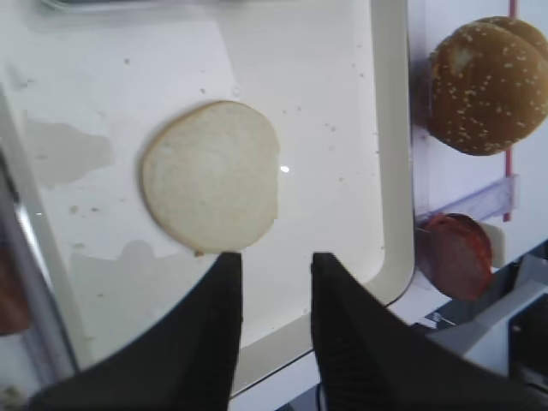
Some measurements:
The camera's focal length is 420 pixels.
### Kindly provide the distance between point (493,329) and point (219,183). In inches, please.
It comes to 14.4 inches.

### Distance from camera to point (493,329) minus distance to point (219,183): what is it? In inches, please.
7.7 inches, approximately.

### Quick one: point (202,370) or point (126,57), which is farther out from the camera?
Point (126,57) is more distant.

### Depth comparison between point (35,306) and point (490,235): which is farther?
Point (490,235).

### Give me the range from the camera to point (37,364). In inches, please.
8.7 inches.

